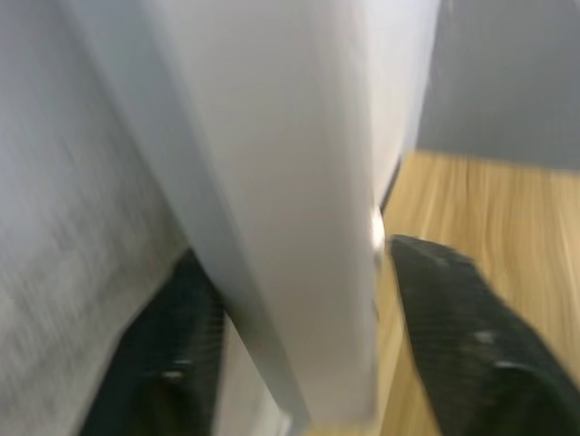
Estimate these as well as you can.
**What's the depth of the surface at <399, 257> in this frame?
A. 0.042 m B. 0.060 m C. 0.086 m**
C.

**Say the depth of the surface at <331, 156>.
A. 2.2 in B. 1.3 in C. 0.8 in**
A.

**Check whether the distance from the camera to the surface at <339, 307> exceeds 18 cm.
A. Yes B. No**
B.

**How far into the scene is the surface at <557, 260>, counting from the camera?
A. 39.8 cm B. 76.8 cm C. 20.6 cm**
A.

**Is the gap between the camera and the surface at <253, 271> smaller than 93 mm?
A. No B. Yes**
B.

